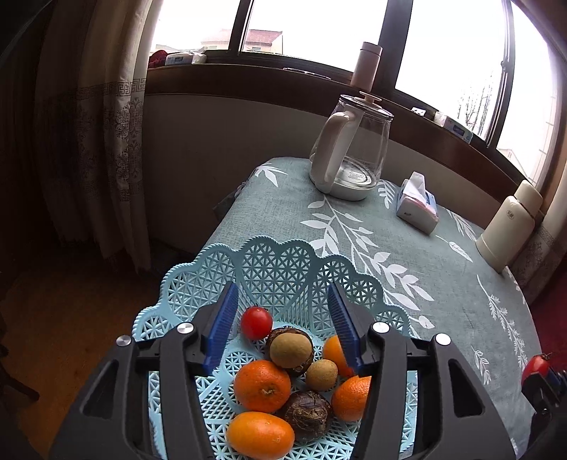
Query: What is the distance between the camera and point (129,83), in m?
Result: about 0.454 metres
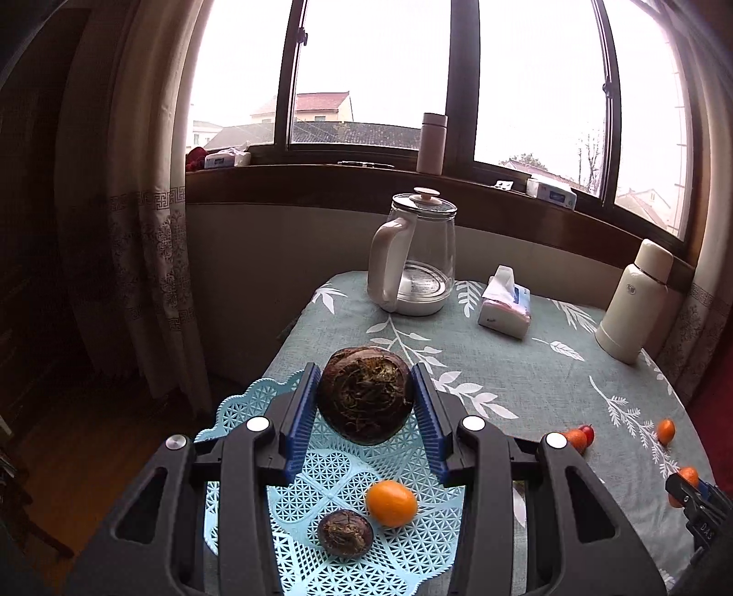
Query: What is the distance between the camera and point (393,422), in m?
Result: about 0.102 metres
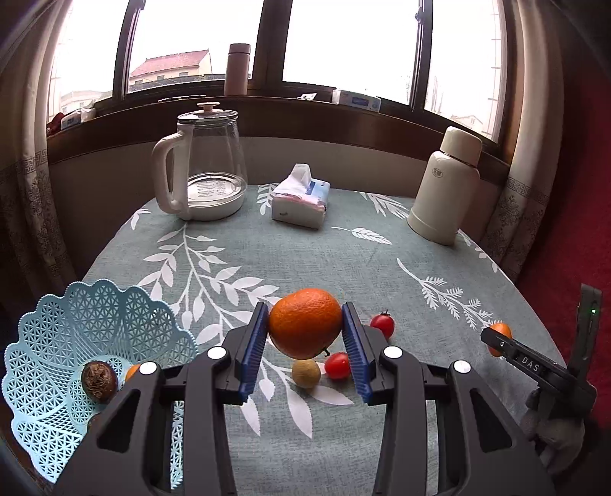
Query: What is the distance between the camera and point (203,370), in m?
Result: about 0.064 metres
